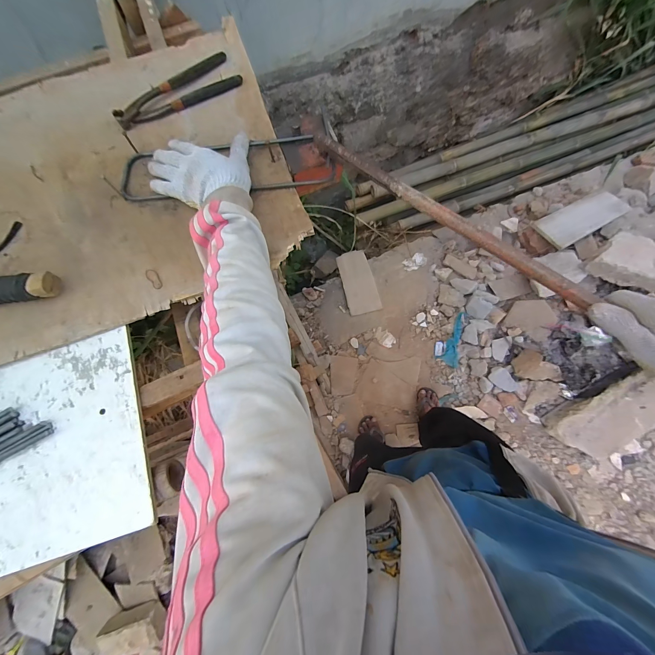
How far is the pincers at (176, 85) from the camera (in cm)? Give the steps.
Edges: (116, 120), (227, 59)
Real size ≈ 22.7 cm
Size in pixels = √((227 − 116)² + (120 − 59)²) = 127 px
Focal length ≈ 290 px
Distance from the camera = focal length × real size / size in pixels = 290 × 22.7 / 127 = 51.8 cm
